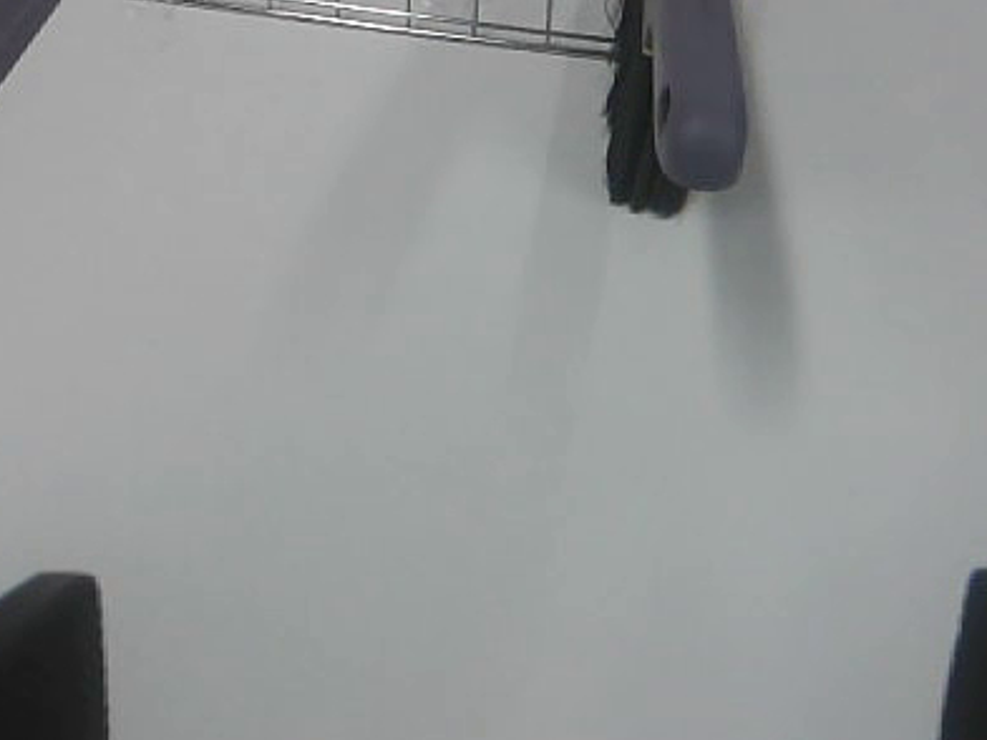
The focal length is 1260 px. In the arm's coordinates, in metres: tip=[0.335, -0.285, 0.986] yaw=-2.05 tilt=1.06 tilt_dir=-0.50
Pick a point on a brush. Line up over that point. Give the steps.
Brush: at (693, 8)
Spot straight below the gripper: below the image
Error right in the image ≈ 0.074 m
Error up in the image ≈ 0.333 m
Image right, in the arm's axes = (cos(yaw), sin(yaw)) = (cos(-2.05), sin(-2.05)) = (-0.461, -0.887)
Image up, in the arm's axes = (-sin(yaw), cos(yaw)) = (0.887, -0.461)
Move = error right × image right + error up × image up = 0.074 × (-0.461, -0.887) + 0.333 × (0.887, -0.461) = (0.261, -0.219) m
New position = tip + move = (0.335, -0.285) + (0.261, -0.219) = (0.596, -0.504) m
Distance to move = √(0.261² + (-0.219)²) = 0.341 m
Lined up before the move (within 0.02 m)? 0.341 ≥ 0.02, so no
